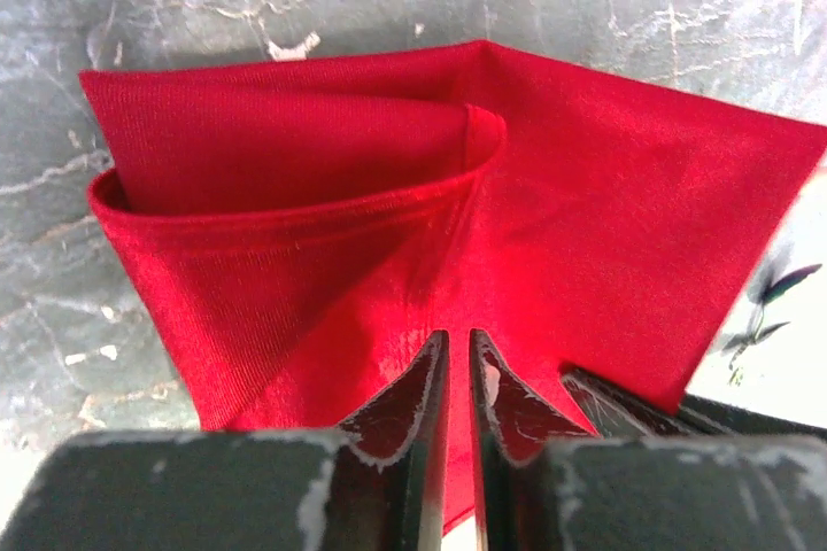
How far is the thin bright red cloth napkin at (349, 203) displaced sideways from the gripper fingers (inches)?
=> 0.9 in left
